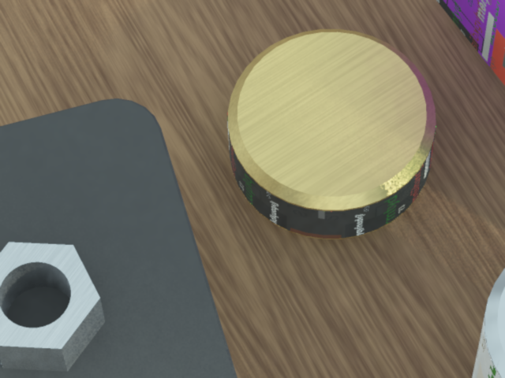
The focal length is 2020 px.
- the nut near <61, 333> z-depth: 26.6 inches
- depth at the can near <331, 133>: 32.2 inches
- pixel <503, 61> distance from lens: 33.6 inches
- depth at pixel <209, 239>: 32.9 inches
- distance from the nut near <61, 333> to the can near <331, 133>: 7.3 inches
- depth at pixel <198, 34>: 34.7 inches
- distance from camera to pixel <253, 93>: 32.6 inches
